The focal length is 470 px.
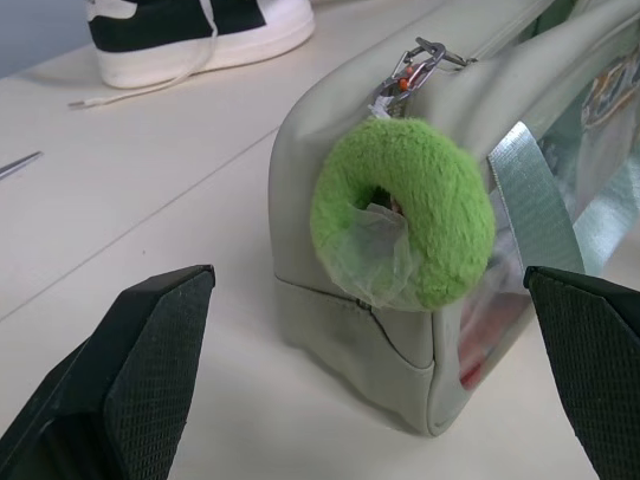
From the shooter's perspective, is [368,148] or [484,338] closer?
[368,148]

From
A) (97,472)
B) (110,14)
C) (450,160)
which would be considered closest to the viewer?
(97,472)

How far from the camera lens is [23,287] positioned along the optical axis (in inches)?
12.04

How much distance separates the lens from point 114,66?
518 mm

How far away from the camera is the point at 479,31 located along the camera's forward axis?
0.20 metres

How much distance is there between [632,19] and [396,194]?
0.17m

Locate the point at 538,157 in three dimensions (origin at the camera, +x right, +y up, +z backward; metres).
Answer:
(0.079, 0.030, -0.166)

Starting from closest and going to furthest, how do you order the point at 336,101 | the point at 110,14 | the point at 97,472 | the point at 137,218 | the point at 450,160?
the point at 97,472
the point at 450,160
the point at 336,101
the point at 137,218
the point at 110,14

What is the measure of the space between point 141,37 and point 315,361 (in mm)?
429

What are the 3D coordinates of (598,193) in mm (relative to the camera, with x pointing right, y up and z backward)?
(148, 25, -244)

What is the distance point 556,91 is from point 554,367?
0.422 ft

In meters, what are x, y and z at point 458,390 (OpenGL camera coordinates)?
(0.060, -0.066, -0.200)

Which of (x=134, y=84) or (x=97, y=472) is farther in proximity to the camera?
(x=134, y=84)

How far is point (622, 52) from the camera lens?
0.692 feet

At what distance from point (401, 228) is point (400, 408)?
105 millimetres

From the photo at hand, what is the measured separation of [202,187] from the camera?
1.253 feet

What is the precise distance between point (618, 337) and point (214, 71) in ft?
1.85

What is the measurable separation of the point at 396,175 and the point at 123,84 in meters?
0.49

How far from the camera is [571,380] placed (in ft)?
0.28

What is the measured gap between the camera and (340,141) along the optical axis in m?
0.15

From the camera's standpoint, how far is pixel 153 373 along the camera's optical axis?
0.07m

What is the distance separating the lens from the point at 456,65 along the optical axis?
16.4cm
